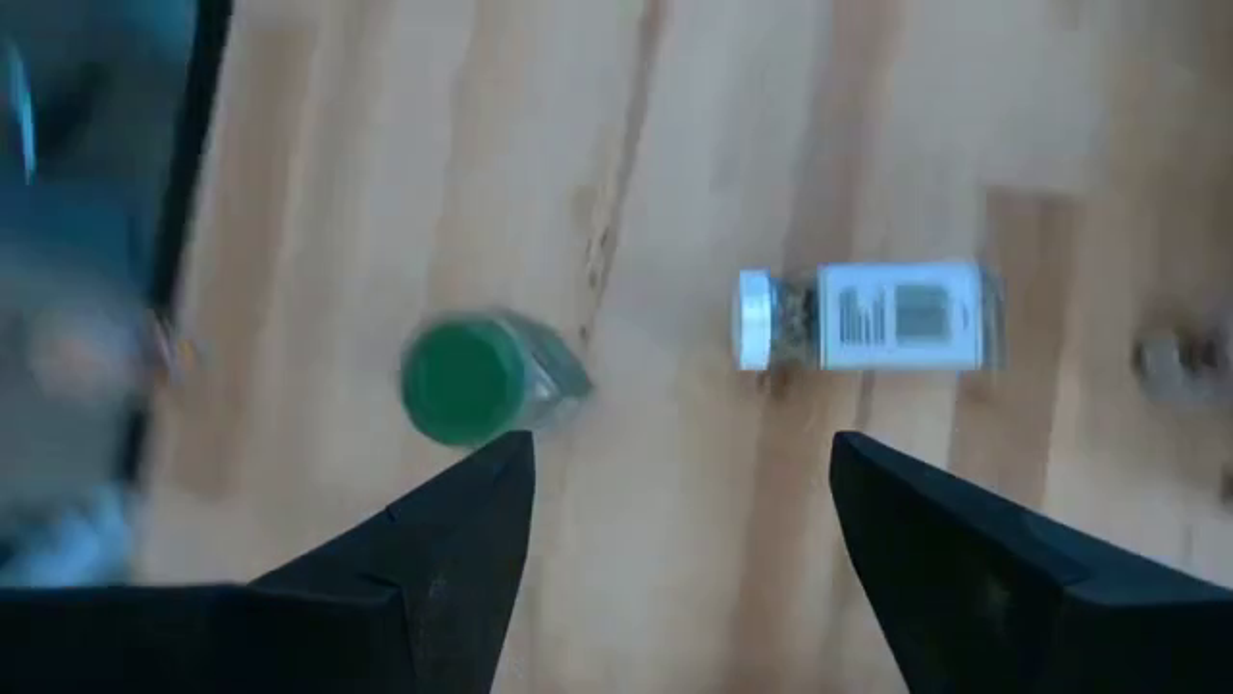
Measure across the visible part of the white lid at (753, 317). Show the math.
True span ≈ 4.2 cm
Edges: (753, 270), (753, 369)
Span in the image = 369 − 270 = 99 px
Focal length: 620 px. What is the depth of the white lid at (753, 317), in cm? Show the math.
Depth = focal length × true span ÷ span in the image = 620 × 4.2 ÷ 99 = 26.3 cm
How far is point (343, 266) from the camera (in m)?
0.328
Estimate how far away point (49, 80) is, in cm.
34.9
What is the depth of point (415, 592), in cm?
6.0
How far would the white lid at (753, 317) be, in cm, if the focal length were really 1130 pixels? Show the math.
Depth = focal length × true span ÷ span in the image = 1130 × 4.2 ÷ 99 = 47.9 cm
